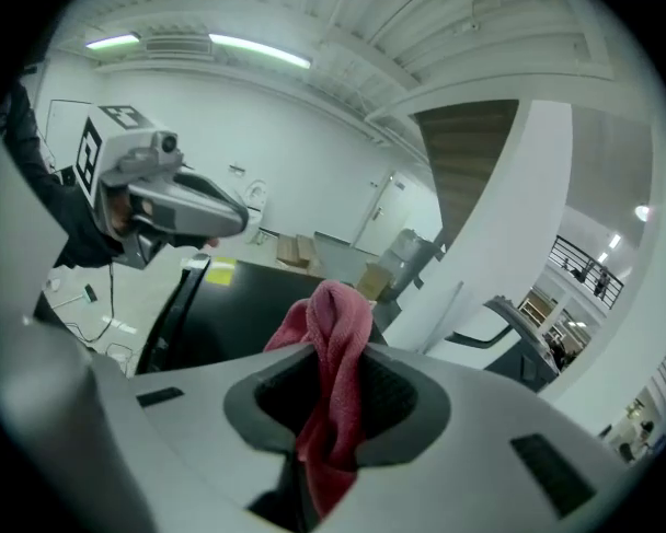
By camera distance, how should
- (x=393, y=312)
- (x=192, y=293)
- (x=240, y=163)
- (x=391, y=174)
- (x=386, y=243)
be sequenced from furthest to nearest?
(x=386, y=243), (x=391, y=174), (x=240, y=163), (x=393, y=312), (x=192, y=293)

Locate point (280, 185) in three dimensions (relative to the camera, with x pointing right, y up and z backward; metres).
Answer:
(-0.983, 1.522, -2.860)

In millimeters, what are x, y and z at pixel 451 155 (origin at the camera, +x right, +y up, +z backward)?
(1498, 1399, -1579)

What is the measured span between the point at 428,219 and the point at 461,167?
248.8cm

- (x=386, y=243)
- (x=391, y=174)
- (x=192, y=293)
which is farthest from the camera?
(x=386, y=243)

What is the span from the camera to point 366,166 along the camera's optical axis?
9.814 ft

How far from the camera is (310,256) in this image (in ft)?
9.64

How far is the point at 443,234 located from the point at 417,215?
1199 millimetres

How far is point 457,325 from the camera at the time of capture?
3.481 ft

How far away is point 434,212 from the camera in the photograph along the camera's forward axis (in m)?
3.81

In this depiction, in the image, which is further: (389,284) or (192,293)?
(389,284)

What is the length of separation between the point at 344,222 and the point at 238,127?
109.60 inches

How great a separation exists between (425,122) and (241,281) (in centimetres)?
254.4

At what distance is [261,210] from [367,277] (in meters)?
2.27

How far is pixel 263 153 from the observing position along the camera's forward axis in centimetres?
247.9

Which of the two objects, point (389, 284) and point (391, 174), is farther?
point (391, 174)

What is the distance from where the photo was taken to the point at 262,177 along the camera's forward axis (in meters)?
2.70

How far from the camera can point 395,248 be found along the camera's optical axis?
7.879ft

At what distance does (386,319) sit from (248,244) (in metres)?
2.55

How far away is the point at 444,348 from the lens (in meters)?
1.03

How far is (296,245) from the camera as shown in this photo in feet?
10.59

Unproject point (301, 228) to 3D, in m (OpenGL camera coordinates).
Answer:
(-0.664, 0.812, -3.427)

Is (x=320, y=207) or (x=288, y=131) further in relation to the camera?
(x=320, y=207)
